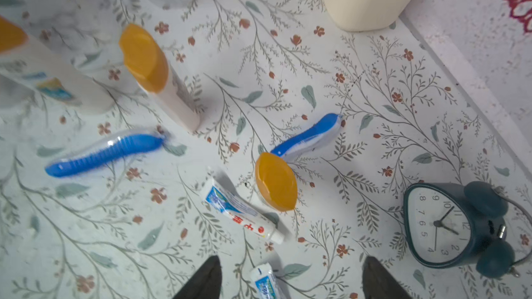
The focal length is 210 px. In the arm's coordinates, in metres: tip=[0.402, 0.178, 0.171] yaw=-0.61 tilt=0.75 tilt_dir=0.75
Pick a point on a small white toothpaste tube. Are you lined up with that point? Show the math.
Small white toothpaste tube: pixel (242, 211)
Spot straight below the gripper: (267, 234)
Error right in the image ≈ -0.028 m
Error up in the image ≈ 0.023 m
Image right, in the arm's axes = (cos(yaw), sin(yaw)) = (cos(-0.61), sin(-0.61)) = (0.820, -0.573)
Image up, in the arm's axes = (-sin(yaw), cos(yaw)) = (0.573, 0.820)
Move = error right * image right + error up * image up = -0.028 * (0.820, -0.573) + 0.023 * (0.573, 0.820) = (-0.010, 0.035) m
New position = tip + move = (0.402, 0.178) + (-0.010, 0.035) = (0.392, 0.213) m
Distance to move = sqrt((-0.010)^2 + 0.035^2) = 0.036 m
Lined up (within 0.02 m)? 0.036 >= 0.02, so no
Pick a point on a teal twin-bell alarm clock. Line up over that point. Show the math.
Teal twin-bell alarm clock: pixel (450, 225)
Spot straight below the gripper: (267, 234)
Error right in the image ≈ 0.191 m
Error up in the image ≈ 0.011 m
Image right, in the arm's axes = (cos(yaw), sin(yaw)) = (cos(-0.61), sin(-0.61)) = (0.820, -0.573)
Image up, in the arm's axes = (-sin(yaw), cos(yaw)) = (0.573, 0.820)
Move = error right * image right + error up * image up = 0.191 * (0.820, -0.573) + 0.011 * (0.573, 0.820) = (0.163, -0.100) m
New position = tip + move = (0.402, 0.178) + (0.163, -0.100) = (0.565, 0.078) m
Distance to move = sqrt(0.163^2 + (-0.100)^2) = 0.191 m
Lined up to begin with (within 0.02 m)? 0.191 >= 0.02, so no
